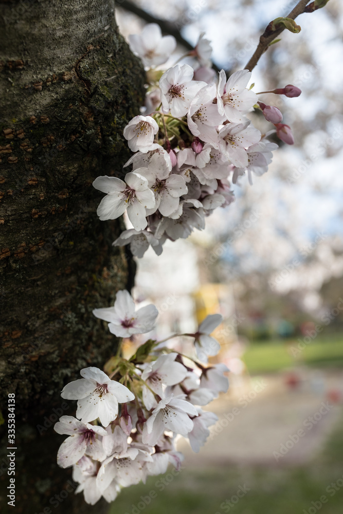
Operator: Find the bigger object: the blossom petal at pixel (71, 451) or the flower cluster at pixel (185, 145). Answer in a sentence.
Robot: bigger is the flower cluster
Operator: How far into the scene is the blossom petal at pixel (71, 451), counting from the camera? Tell me briefly.
Robot: Close to 271 millimeters.
Operator: For my lab report, what is the width of the white blossom at pixel (96, 396)? Answer in a sentence.
Robot: I'd say 32 millimeters.
Operator: Depth of the white blossom at pixel (96, 396) from the viewer? Tell me briefly.
Robot: Depth: 264 millimeters.
Operator: How wide is the blossom petal at pixel (71, 451), for grasping purposes? Tell me briefly.
Robot: 12 millimeters or so.
Operator: Find the distance between the flower cluster at pixel (185, 145) and the white blossom at pixel (96, 396). Tell me briefly.
Robot: Straight line: 135 millimeters.
